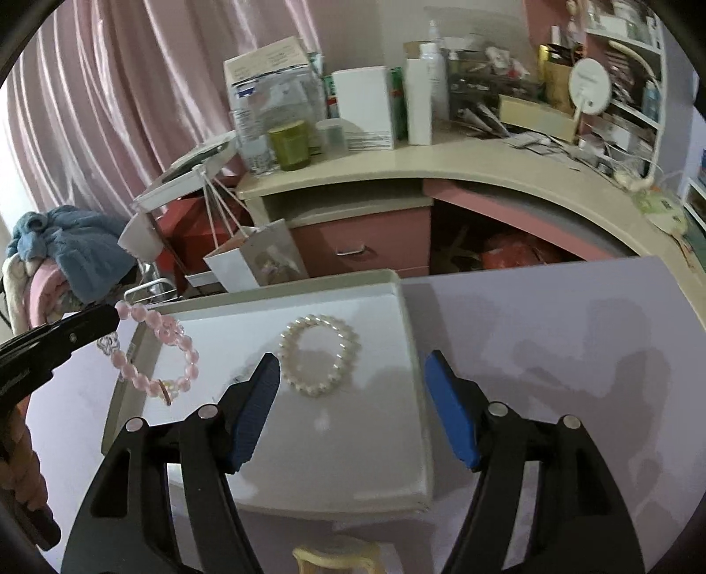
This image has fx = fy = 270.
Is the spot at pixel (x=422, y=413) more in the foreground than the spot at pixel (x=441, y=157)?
Yep
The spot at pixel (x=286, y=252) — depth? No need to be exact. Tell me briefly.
Roughly 58 cm from the viewpoint.
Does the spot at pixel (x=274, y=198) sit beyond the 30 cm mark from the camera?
Yep
